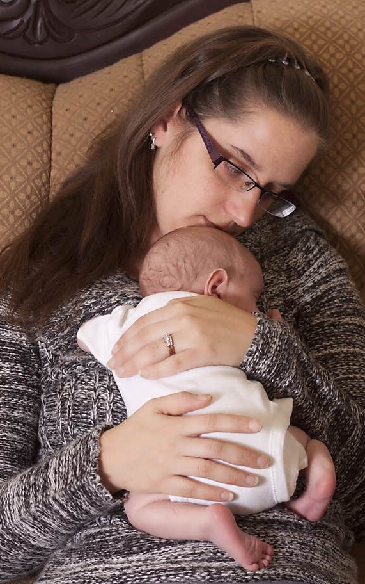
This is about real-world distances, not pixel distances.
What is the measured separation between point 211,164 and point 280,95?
0.18 metres

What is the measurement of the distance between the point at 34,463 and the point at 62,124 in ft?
2.54

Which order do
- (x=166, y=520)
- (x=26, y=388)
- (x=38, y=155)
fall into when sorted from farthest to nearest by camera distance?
(x=38, y=155), (x=26, y=388), (x=166, y=520)

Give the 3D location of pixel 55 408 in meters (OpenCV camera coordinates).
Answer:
(-0.22, 0.20, 1.50)

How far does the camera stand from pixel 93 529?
4.47 ft

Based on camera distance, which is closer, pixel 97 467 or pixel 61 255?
pixel 97 467

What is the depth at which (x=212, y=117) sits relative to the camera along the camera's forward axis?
1585 millimetres

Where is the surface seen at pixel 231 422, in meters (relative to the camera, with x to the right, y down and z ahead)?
(0.07, 0.18, 1.23)

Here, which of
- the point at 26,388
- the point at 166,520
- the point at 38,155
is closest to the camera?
the point at 166,520

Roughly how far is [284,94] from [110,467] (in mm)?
732

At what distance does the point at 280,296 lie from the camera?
1.67m

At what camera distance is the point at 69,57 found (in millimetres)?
2104

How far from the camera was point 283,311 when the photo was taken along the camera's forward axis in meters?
1.65

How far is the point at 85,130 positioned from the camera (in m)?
1.93

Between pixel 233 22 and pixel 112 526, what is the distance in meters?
1.16

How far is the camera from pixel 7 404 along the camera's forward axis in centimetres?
150

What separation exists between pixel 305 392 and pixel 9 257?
0.62m

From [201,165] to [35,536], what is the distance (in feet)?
2.24

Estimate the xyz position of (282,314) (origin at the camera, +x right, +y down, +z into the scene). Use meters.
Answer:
(0.19, 0.04, 1.65)

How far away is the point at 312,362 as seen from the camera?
1405mm

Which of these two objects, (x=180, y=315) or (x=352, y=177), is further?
(x=352, y=177)

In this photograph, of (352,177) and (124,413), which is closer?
(124,413)

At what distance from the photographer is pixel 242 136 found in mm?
1552
